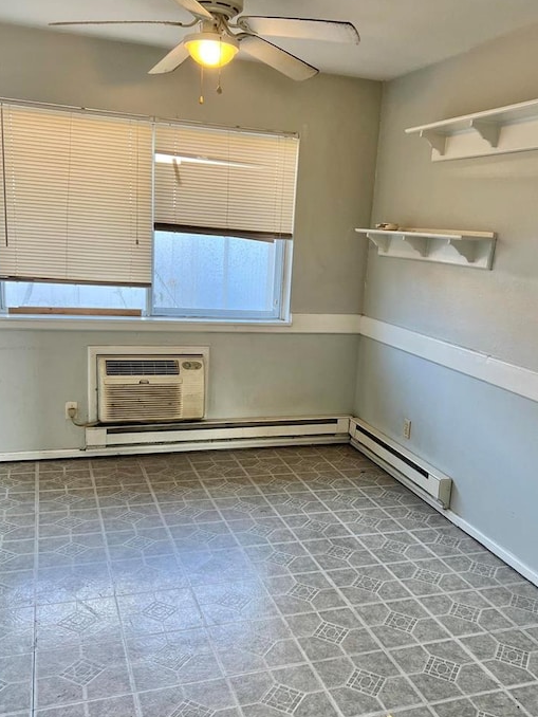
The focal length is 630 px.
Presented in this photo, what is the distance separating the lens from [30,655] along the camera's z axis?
217 cm

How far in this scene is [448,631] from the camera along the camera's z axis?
2.39 metres

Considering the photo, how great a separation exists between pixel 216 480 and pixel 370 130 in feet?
8.19

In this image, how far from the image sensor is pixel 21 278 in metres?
3.73

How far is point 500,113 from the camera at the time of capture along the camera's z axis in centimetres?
276

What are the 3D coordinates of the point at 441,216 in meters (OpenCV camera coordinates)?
(0.96, -0.79, 3.50)

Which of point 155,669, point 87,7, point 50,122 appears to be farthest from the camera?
point 50,122

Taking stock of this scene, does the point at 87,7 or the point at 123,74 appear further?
the point at 123,74

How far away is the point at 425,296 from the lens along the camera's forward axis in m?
3.66

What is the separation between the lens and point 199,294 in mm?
4184

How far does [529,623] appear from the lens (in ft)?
8.08

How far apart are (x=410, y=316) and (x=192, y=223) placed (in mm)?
1470

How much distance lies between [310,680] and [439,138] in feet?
8.98

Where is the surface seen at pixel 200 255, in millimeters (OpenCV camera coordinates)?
(-441, -663, 4132)

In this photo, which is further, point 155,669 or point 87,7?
point 87,7

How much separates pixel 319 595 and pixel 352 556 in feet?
1.25

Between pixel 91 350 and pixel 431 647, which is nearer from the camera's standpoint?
pixel 431 647

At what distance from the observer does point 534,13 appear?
8.77ft

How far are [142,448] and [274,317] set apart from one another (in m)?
1.24

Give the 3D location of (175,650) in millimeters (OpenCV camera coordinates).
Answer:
(-328, 1032, 2219)

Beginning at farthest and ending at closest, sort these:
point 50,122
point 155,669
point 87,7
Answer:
1. point 50,122
2. point 87,7
3. point 155,669

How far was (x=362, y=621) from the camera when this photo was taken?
8.00ft

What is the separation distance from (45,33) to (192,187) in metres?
1.11
